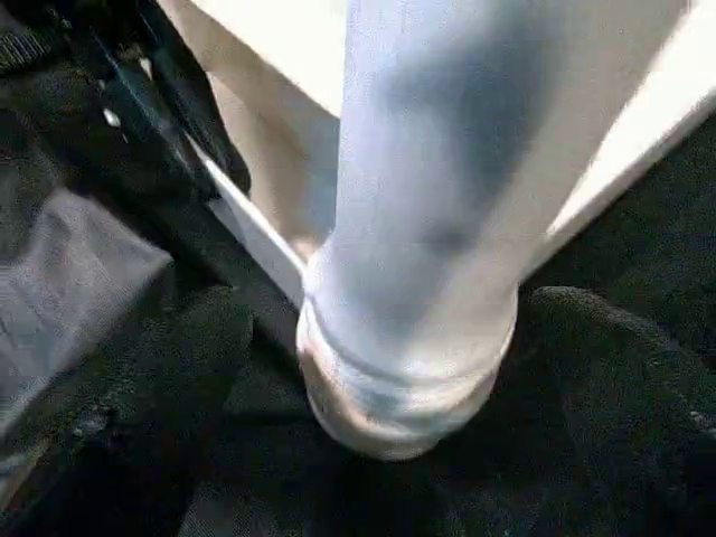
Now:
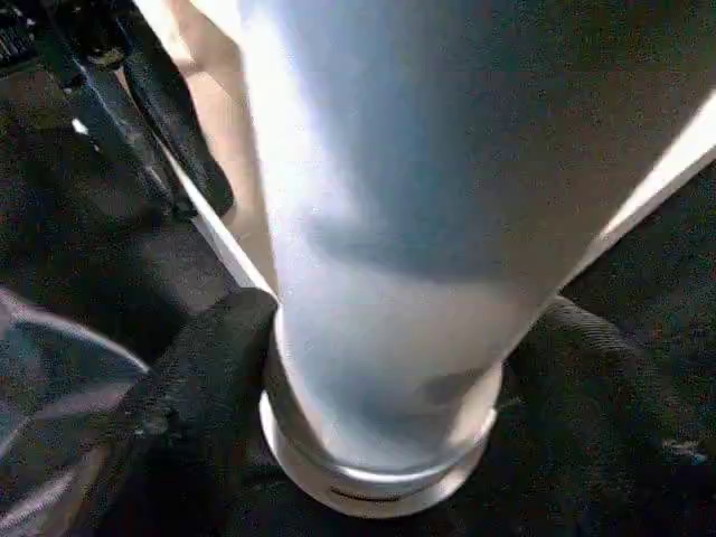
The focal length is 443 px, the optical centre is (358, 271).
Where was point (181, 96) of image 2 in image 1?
[203, 90]
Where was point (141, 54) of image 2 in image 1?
[166, 49]
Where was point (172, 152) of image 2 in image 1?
[195, 137]
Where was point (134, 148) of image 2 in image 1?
[160, 135]
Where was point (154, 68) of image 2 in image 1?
[180, 63]
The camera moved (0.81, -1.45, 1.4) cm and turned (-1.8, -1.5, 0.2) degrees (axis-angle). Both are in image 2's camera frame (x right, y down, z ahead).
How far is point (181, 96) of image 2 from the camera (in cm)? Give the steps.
Same point in image 1: (203, 90)
Lens distortion: small
Corrected for the turn = (203, 90) rotated by (1.8, 1.5, -0.2) degrees = (213, 76)
Disparity in x = 213 − 181 = 32 px
Pixels from centre = 213 − 358 = -145 px
Depth = (focal length × move right − pixels from centre × move ahead) / disparity = (443 × 0.81 − (-145) × 1.4) / 32 = (358.83 − (-203)) / 32 = 561.83 / 32 = 17.6 cm
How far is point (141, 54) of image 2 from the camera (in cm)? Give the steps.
Same point in image 1: (166, 49)
Lens distortion: small
Corrected for the turn = (166, 49) rotated by (1.8, 1.5, -0.2) degrees = (176, 35)
Disparity in x = 176 − 141 = 35 px
Pixels from centre = 176 − 358 = -182 px
Depth = (focal length × move right − pixels from centre × move ahead) / disparity = (443 × 0.81 − (-182) × 1.4) / 35 = (358.83 − (-254.8)) / 35 = 613.63 / 35 = 17.5 cm
